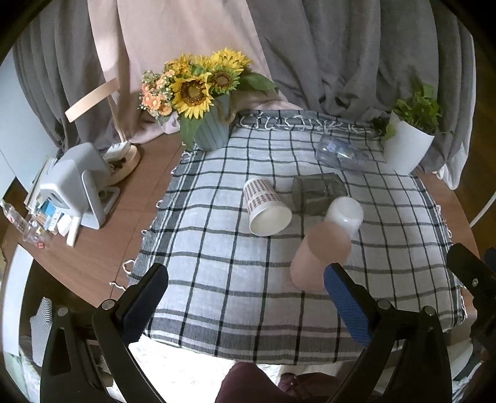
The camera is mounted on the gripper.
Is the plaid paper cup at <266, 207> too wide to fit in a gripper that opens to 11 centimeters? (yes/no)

No

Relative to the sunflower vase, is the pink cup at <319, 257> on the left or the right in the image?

Right

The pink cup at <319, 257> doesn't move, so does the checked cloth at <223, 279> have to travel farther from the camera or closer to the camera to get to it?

Closer

